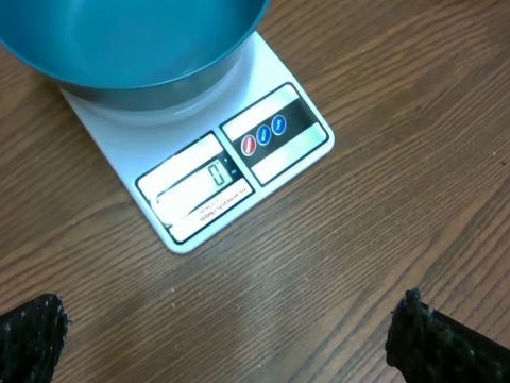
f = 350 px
[INFO] L/R of the scale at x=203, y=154 w.r.t. gripper: left
[INFO] estimated depth of the scale (inches): 10
